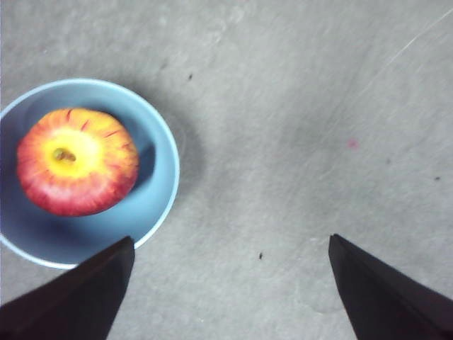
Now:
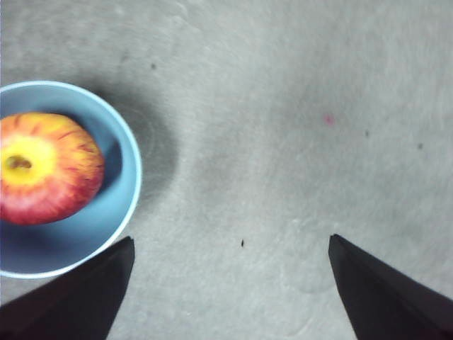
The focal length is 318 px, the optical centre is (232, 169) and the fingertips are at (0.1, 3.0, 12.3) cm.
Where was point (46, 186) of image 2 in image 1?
[89, 180]
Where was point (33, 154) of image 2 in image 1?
[80, 149]
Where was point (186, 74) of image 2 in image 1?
[220, 87]
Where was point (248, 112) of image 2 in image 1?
[276, 129]
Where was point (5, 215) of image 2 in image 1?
[46, 204]
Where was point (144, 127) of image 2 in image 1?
[177, 133]
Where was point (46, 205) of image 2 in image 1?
[87, 199]
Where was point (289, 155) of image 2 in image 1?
[312, 174]
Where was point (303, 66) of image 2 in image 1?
[332, 90]
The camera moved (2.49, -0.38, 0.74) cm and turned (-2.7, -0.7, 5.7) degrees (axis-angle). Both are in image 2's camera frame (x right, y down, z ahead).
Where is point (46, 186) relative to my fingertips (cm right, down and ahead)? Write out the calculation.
Same point in image 1: (89, 180)
Lens distortion: small
Without the rotation = (89, 180) rotated by (2.7, 0.7, -5.7) degrees = (95, 179)
Disparity in x = 95 - 46 = 49 px
Pixels from centre = 95 - 232 = -137 px
Depth = (focal length · move right - pixels from centre · move ahead) / disparity = (318 · 2.49 - (-137) · 0.74) / 49 = (791.82 - (-101.38)) / 49 = 893.2 / 49 = 18.2 cm
Right of the camera = (x - centre x) · depth / focal length = (46 - 232) · 18.2 / 318 = -10.6 cm
Down from the camera = (y - centre y) · depth / focal length = (186 - 169) · 18.2 / 318 = 1.0 cm
Offset = (right, down, depth) - fingertips = (-10.6, 1.0, 18.2) - (0.1, 3.0, 12.3) = (-10.7, -2.0, 5.9) cm
Between the fingers? no
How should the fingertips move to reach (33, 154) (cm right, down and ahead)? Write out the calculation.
Same point in image 1: (80, 149)
Lens distortion: small
Without the rotation = (80, 149) rotated by (2.7, 0.7, -5.7) degrees = (82, 149)
Disparity in x = 82 - 33 = 49 px
Pixels from centre = 82 - 232 = -150 px
Depth = (focal length · move right - pixels from centre · move ahead) / disparity = (318 · 2.49 - (-150) · 0.74) / 49 = (791.82 - (-111)) / 49 = 902.82 / 49 = 18.4 cm
Right of the camera = (x - centre x) · depth / focal length = (33 - 232) · 18.4 / 318 = -11.5 cm
Down from the camera = (y - centre y) · depth / focal length = (154 - 169) · 18.4 / 318 = -0.9 cm
Offset = (right, down, depth) - fingertips = (-11.5, -0.9, 18.4) - (0.1, 3.0, 12.3) = (-11.6, -3.9, 6.1) cm
Between the fingers? no
